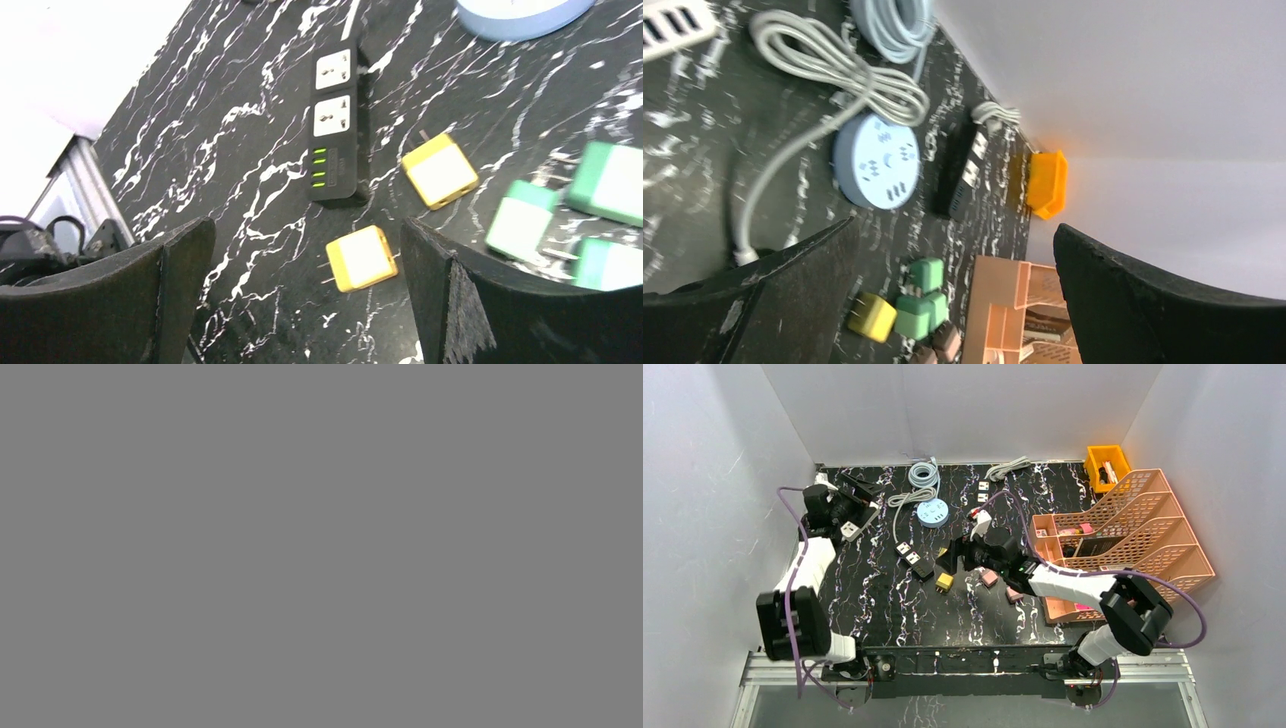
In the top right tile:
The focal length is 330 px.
depth from camera for the white power strip located at [669, 27]
1) 98 mm 2) 212 mm
2) 212 mm
Distance from the end of the fingers to the round pale-blue power strip located at [874, 161], please.
1) 450 mm 2) 106 mm 3) 52 mm 4) 219 mm
4) 219 mm
how far is the white power strip located at [669, 27] off the gripper centerline, left or right?
1) left by 186 mm 2) right by 186 mm
1) left by 186 mm
